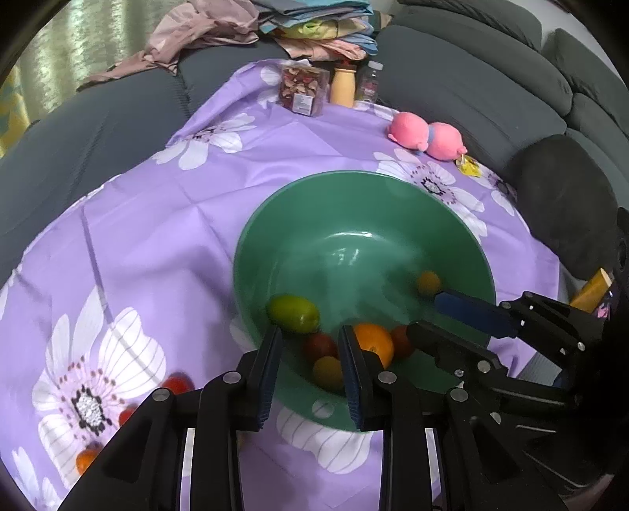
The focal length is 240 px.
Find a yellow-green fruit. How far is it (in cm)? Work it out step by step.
Position in the image: (295, 315)
Opposite edges: (266, 308), (319, 319)
Size in pixels = sqrt((319 - 266)^2 + (319 - 308)^2) = 54 px
Physical size: about 4.4 cm
Distance = focal length * physical size / size in pixels = 240 * 4.4 / 54 = 19.6 cm
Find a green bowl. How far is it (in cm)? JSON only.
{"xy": [348, 242], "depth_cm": 25.4}
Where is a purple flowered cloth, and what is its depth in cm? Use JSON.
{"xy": [118, 298], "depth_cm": 18.2}
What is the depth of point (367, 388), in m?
0.073
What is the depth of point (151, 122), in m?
0.343
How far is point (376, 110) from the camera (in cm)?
54.9
